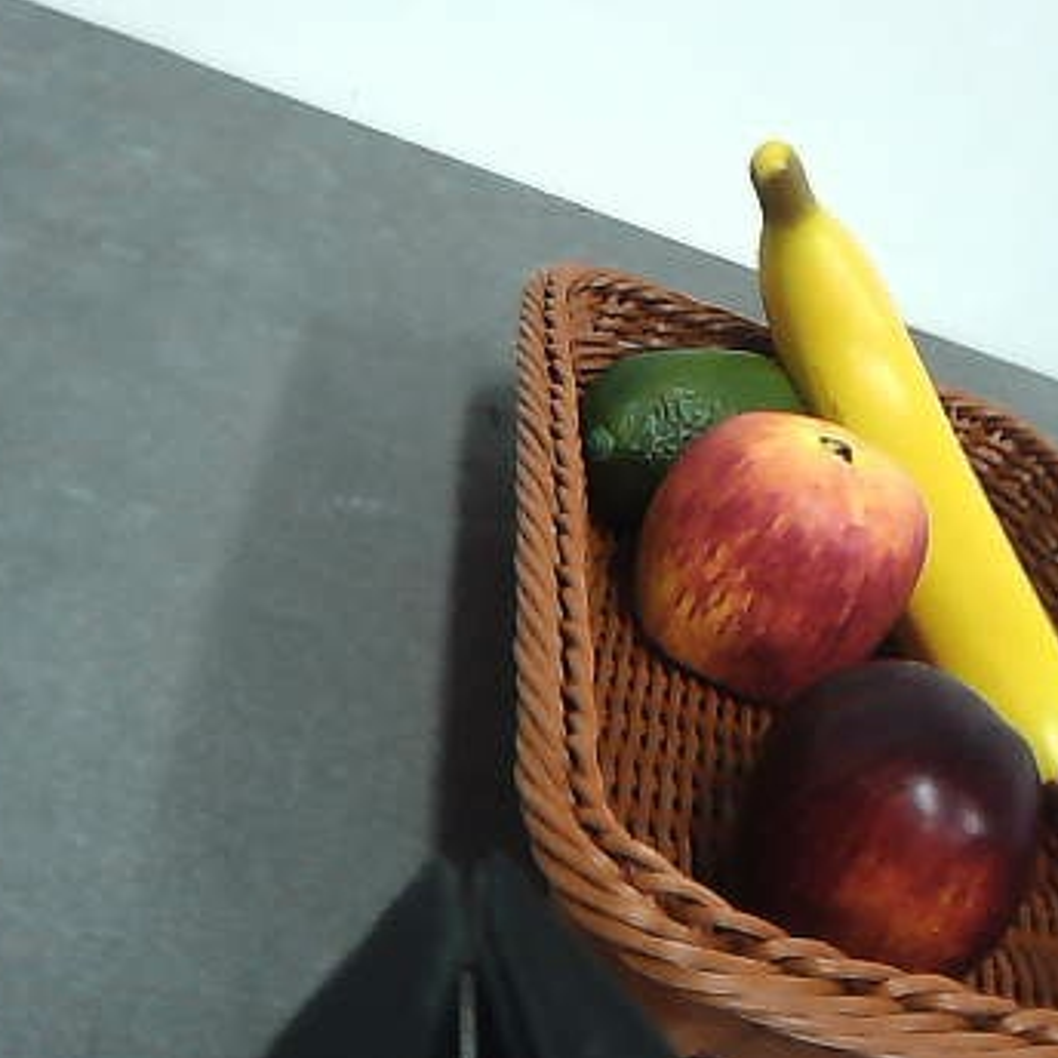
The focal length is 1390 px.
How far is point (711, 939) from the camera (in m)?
0.220
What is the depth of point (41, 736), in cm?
28.4
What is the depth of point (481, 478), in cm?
43.8
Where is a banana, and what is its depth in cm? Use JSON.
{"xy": [976, 622], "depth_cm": 37.4}
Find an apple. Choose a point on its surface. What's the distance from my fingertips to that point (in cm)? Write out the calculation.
Where the fingertips would meet: at (480, 900), depth ≈ 12.3 cm
Apple: at (785, 533), depth ≈ 33.2 cm
Ahead = object depth - fingertip depth = 33.2 - 12.3 = 20.9 cm
Right of the fingertips ≈ 7.4 cm
Down from the fingertips ≈ -3.7 cm
Straight-line distance = sqrt(ahead^2 + right^2 + down^2) = sqrt(20.9^2 + 7.4^2 + (-3.7)^2) = 22.5 cm
